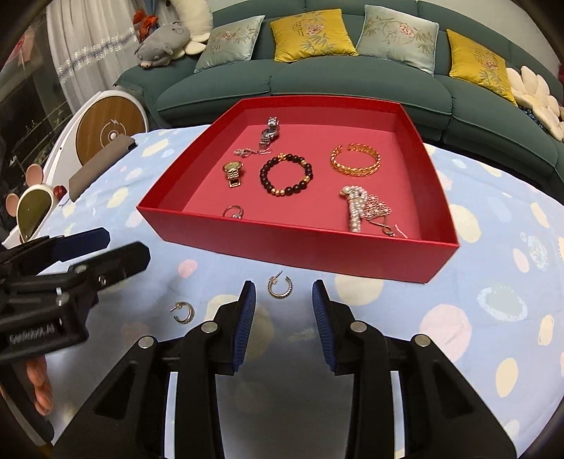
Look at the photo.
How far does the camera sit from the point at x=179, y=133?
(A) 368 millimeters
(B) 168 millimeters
A
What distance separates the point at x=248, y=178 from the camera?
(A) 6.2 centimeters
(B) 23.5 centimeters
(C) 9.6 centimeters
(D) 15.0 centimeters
B
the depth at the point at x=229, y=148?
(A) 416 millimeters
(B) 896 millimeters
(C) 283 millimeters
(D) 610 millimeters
C
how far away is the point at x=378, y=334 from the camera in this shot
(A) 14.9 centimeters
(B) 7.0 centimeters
B
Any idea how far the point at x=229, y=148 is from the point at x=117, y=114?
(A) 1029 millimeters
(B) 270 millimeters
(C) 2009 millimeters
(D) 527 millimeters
A
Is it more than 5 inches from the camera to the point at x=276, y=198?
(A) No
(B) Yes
B
